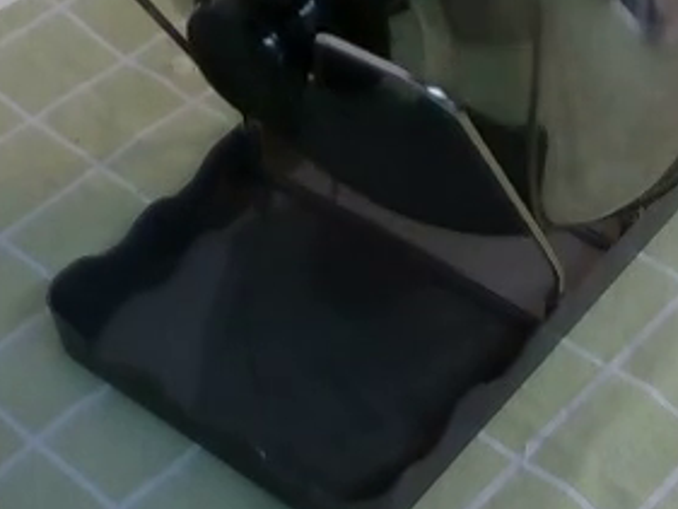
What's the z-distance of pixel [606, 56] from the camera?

approx. 39.2 cm

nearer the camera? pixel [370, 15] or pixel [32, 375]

pixel [370, 15]

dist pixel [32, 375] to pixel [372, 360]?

approx. 12.3 cm

